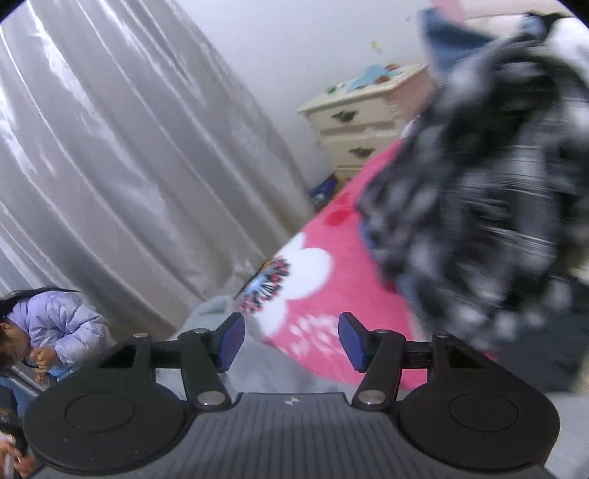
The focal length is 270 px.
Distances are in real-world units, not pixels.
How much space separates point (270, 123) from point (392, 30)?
652 mm

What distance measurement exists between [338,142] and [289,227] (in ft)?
1.419

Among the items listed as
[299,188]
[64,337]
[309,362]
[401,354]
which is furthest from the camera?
[299,188]

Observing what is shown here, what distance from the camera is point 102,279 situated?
0.915 meters

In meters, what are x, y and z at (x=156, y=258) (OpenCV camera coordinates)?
(-0.557, 0.048, 1.039)

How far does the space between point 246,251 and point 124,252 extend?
1.783 ft

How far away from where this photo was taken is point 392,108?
72.9cm

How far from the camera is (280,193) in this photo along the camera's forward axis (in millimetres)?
1157

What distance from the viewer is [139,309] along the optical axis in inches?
39.95

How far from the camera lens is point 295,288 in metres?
0.370

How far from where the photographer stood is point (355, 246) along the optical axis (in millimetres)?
364

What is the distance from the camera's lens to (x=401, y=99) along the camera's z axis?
28.47 inches

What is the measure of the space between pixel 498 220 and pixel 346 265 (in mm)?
238

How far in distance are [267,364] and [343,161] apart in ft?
3.271

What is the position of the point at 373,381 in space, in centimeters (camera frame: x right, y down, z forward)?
(2.1, 3.3, 5.9)

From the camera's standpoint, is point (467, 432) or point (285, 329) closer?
point (467, 432)

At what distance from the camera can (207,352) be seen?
0.074 metres

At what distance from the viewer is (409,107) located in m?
0.747

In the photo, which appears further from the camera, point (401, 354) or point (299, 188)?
point (299, 188)

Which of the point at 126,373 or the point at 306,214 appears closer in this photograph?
the point at 126,373

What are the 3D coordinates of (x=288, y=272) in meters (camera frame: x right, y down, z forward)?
(-0.003, 0.038, 0.399)

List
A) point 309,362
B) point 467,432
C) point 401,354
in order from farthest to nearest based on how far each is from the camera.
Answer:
point 309,362 > point 401,354 > point 467,432

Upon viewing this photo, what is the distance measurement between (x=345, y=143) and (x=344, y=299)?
34.17 inches
